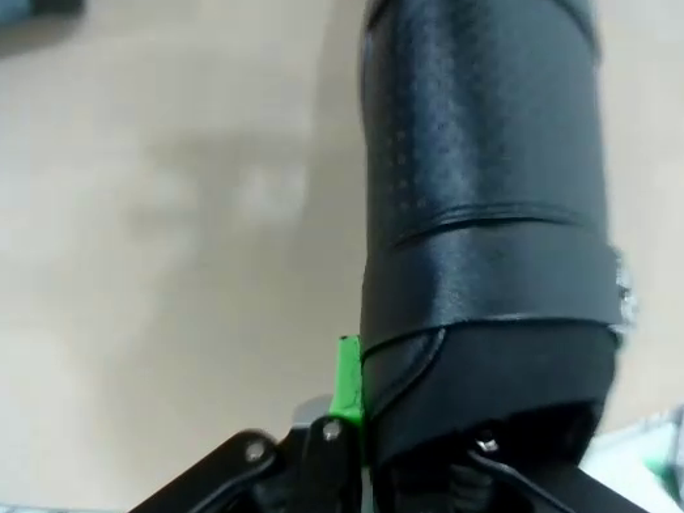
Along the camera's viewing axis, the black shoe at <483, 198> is 10.0 cm out.
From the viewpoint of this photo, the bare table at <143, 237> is 23.1 cm away.
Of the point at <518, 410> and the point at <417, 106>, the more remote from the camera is the point at <417, 106>.
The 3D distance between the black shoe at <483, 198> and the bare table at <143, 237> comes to 18.6 cm.
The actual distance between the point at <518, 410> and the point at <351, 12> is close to 21.2 cm.
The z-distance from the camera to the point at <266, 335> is 25.0 cm.
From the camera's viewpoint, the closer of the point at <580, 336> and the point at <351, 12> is the point at <580, 336>.
